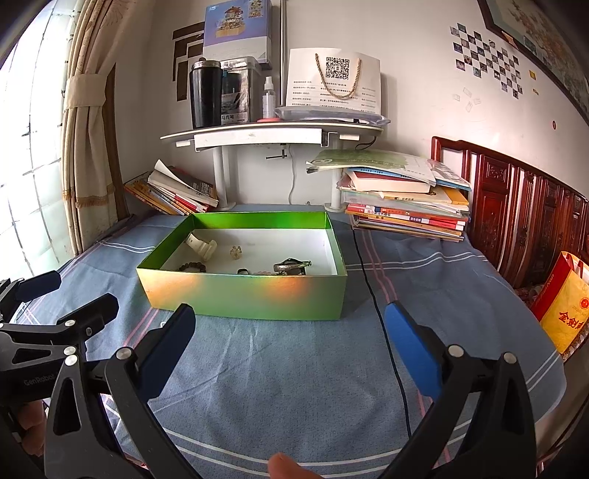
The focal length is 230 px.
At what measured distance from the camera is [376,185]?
42.2 cm

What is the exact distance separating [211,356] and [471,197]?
35.24 inches

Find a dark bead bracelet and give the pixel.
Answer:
(193, 266)

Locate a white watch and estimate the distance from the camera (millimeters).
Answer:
[200,245], 369 millimeters

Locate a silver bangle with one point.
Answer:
[291,265]

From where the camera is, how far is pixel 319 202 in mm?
718

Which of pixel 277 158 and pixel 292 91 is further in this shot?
pixel 277 158

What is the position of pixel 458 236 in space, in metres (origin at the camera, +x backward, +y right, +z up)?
(-0.431, 0.398, 0.008)

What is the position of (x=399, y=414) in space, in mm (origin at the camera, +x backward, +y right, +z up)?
(-151, 104, -169)

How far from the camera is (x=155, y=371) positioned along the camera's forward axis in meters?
0.06

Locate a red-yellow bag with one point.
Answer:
(563, 309)

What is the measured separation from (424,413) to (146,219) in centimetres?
78.5

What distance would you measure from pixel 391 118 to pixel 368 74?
0.610 ft

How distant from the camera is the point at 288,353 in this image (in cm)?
23.4

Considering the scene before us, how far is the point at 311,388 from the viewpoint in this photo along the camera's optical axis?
0.19 metres

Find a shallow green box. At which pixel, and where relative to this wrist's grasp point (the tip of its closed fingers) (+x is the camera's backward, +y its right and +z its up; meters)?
(243, 293), offset (-0.128, -0.057, -0.026)

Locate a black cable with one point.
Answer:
[380, 317]

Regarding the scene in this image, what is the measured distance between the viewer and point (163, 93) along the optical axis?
56.7cm

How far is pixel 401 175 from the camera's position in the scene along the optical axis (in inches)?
16.38

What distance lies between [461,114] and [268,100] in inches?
25.00

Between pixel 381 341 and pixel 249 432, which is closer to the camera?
pixel 249 432

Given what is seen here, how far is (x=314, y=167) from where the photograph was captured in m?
0.43
